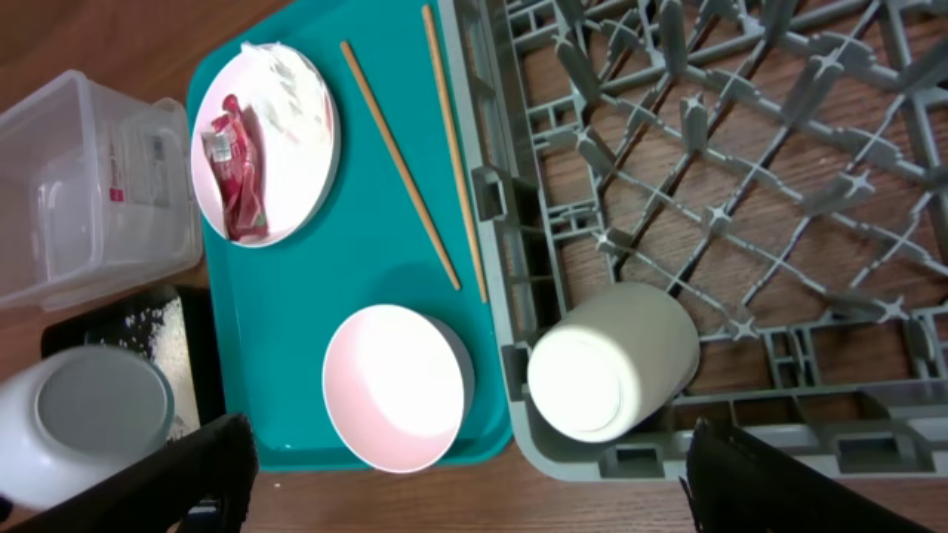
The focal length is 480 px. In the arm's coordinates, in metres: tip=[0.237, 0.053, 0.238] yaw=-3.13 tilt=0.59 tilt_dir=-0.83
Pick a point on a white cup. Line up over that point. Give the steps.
White cup: pixel (613, 360)
Going straight down, the gripper lands at: (592, 343)
Offset right in the picture ≈ 0.010 m
Offset up in the picture ≈ -0.006 m
Picture right, in the arm's axes = (cos(yaw), sin(yaw)) = (cos(-3.13), sin(-3.13)) = (-1.000, -0.012)
Picture up, in the arm's axes = (-sin(yaw), cos(yaw)) = (0.012, -1.000)
Move = offset right · picture right + offset up · picture up = 0.010 · (-1.000, -0.012) + (-0.006) · (0.012, -1.000) = (-0.010, 0.006) m
Goal = tip + move = (0.237, 0.053) + (-0.010, 0.006) = (0.227, 0.059) m
Length of the move = √((-0.010)² + 0.006²) = 0.012 m
Lined up already (within 0.02 m)? 0.012 < 0.02, so yes
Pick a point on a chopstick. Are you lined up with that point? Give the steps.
Chopstick: pixel (344, 45)
Going straight down, the gripper lands at: (592, 343)
Offset right in the picture ≈ -0.235 m
Offset up in the picture ≈ 0.228 m
Picture right, in the arm's axes = (cos(yaw), sin(yaw)) = (cos(-3.13), sin(-3.13)) = (-1.000, -0.012)
Picture up, in the arm's axes = (-sin(yaw), cos(yaw)) = (0.012, -1.000)
Move = offset right · picture right + offset up · picture up = -0.235 · (-1.000, -0.012) + 0.228 · (0.012, -1.000) = (0.238, -0.225) m
Goal = tip + move = (0.237, 0.053) + (0.238, -0.225) = (0.475, -0.172) m
Length of the move = √(0.238² + (-0.225)²) = 0.328 m
Lined up (within 0.02 m)? 0.328 ≥ 0.02, so no
